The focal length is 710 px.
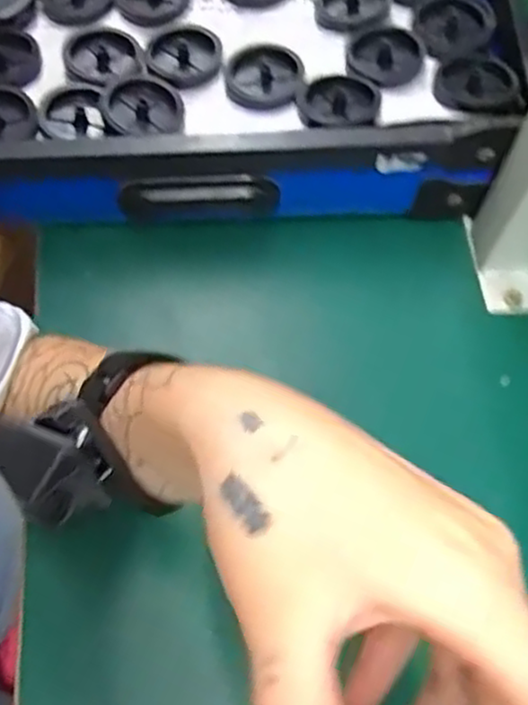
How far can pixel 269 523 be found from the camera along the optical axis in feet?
0.617

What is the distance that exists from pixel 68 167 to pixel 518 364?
0.317m

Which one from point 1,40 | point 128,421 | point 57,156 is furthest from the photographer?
point 1,40

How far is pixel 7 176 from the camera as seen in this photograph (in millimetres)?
455

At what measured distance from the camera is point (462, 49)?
1.648 ft

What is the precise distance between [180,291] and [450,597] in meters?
0.366

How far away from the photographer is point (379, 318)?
0.495m

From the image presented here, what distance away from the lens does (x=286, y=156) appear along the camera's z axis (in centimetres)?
44.7

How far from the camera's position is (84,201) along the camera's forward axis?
487mm

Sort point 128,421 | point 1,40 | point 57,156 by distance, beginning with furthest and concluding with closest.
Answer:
point 1,40 > point 57,156 > point 128,421

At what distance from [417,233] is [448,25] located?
0.471 feet

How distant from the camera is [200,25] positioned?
20.07 inches

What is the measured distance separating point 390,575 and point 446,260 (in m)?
0.366

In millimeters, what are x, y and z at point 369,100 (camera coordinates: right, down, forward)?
(68, -164, 475)

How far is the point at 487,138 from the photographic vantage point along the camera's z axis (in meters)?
0.445

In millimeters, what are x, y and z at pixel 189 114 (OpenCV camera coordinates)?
(-49, -155, 471)

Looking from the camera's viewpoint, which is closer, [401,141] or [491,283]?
[401,141]

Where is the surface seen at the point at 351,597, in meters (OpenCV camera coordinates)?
(0.022, 0.061, 0.177)

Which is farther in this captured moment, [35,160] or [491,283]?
[491,283]

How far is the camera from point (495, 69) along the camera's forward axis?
486 mm

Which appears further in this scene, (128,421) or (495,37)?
(495,37)

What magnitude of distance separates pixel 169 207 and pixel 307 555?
1.121 ft

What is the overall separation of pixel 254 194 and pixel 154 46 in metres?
0.127
